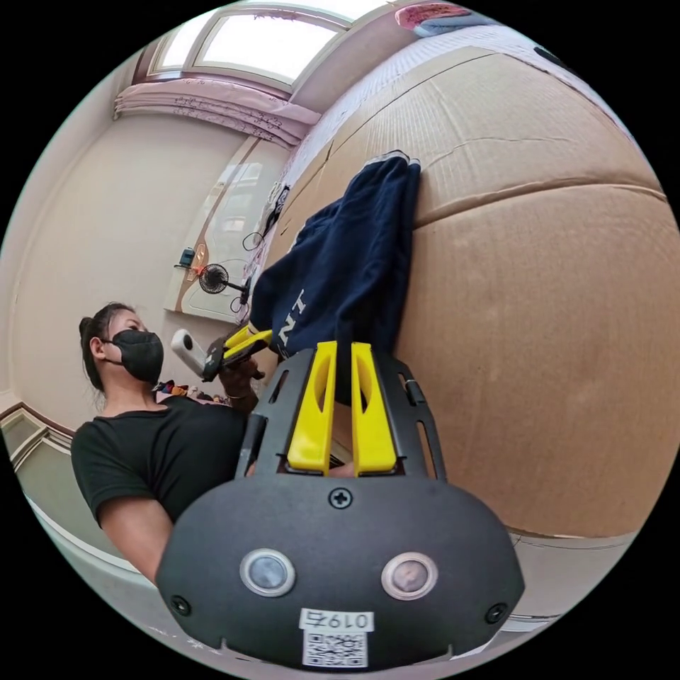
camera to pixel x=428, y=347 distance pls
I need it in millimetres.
180 millimetres from the camera.

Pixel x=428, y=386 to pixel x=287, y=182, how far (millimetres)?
1798 millimetres or so.

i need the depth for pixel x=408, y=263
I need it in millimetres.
It's roughly 205 millimetres from the lens.

